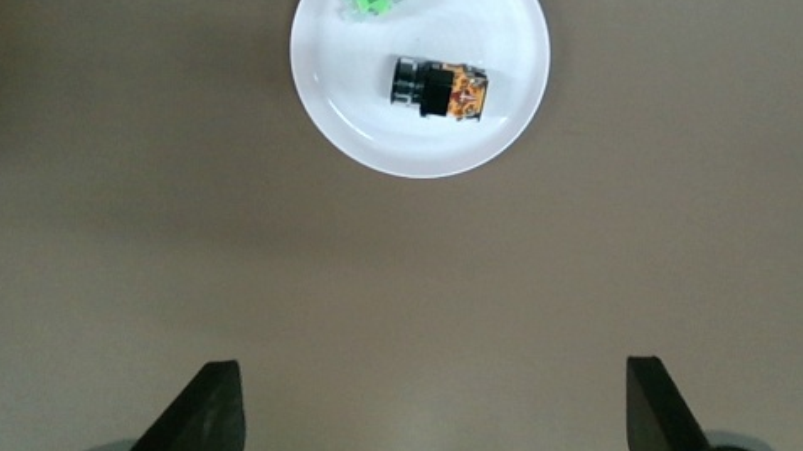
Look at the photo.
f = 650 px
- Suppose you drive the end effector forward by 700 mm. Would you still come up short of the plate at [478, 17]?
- no
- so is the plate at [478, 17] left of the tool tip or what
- no
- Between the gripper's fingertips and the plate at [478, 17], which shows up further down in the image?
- the gripper's fingertips
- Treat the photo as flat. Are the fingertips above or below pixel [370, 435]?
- above
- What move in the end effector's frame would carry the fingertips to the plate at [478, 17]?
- right 15 mm; up 107 mm; forward 320 mm
